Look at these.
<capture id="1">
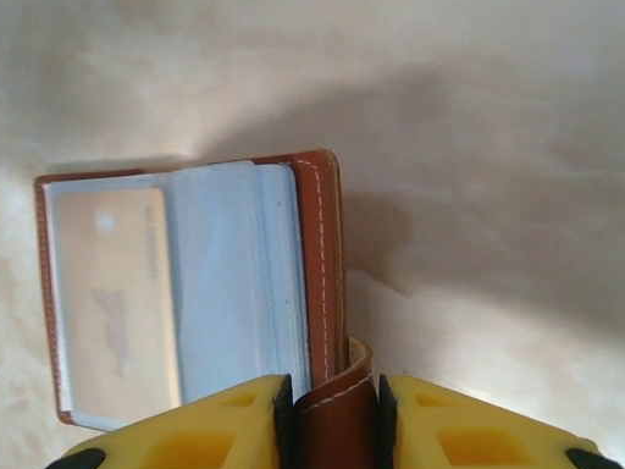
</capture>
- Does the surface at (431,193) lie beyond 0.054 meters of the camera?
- Yes
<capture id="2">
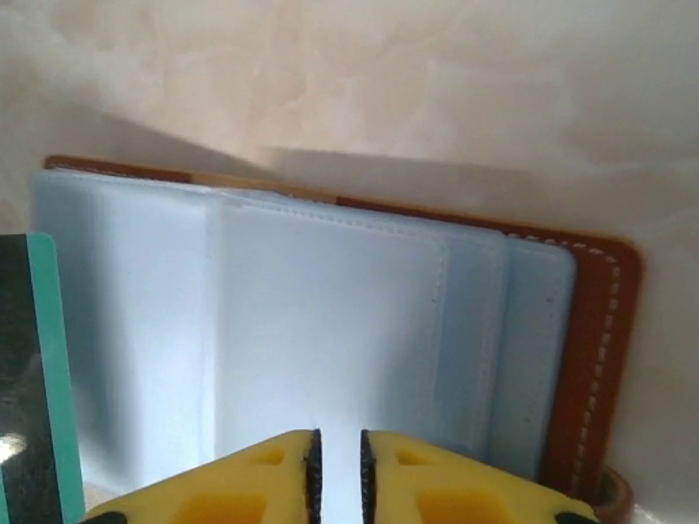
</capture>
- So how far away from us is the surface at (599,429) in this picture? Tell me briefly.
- Depth: 0.091 meters.
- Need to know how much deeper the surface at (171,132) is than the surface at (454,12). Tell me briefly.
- Roughly 0.045 meters farther from the camera.
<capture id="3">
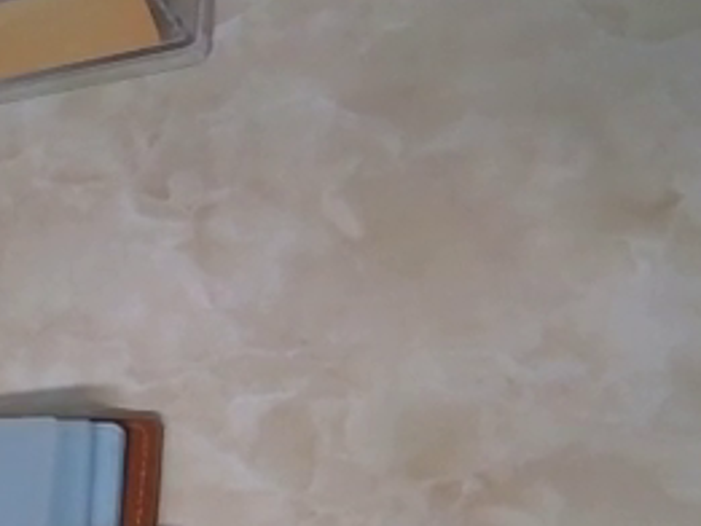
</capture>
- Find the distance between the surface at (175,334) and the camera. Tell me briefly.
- Depth: 0.329 meters.
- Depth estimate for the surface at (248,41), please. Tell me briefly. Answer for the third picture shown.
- About 0.346 meters.
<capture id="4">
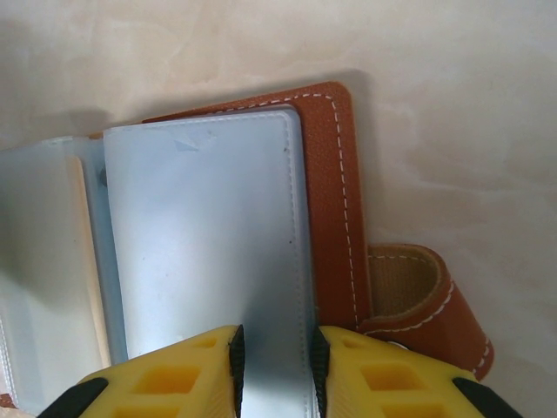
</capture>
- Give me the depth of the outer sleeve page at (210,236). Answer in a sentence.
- It's 0.090 meters away.
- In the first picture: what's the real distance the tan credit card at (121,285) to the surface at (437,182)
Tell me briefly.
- Roughly 0.115 meters in a straight line.
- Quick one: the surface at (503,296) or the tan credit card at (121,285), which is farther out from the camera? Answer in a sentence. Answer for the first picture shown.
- The more distant is the tan credit card at (121,285).
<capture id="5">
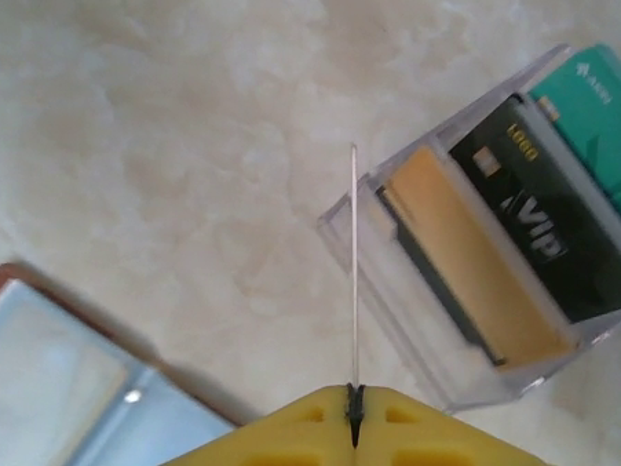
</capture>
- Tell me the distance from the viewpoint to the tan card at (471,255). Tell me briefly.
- Maybe 0.205 meters.
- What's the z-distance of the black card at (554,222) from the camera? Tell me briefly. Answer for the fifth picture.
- Maybe 0.203 meters.
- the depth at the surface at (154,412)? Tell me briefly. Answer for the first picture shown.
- Maybe 0.172 meters.
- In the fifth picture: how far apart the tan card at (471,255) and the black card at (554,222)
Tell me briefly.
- 0.035 meters or so.
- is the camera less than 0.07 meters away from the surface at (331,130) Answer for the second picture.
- No
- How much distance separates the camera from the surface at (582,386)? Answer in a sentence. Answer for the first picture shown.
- It's 0.117 meters away.
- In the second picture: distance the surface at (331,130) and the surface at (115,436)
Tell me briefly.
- About 0.107 meters.
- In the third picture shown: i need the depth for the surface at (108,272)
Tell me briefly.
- Around 0.345 meters.
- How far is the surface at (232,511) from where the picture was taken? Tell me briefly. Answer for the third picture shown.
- Estimated at 0.307 meters.
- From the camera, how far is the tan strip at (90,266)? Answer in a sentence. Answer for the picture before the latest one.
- The camera is 0.107 meters from the tan strip at (90,266).
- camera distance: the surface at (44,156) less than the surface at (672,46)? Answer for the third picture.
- No
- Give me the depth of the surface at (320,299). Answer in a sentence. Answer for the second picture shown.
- That's 0.108 meters.
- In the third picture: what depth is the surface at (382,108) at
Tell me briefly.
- Estimated at 0.321 meters.
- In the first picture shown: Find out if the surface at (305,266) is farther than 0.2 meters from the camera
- No
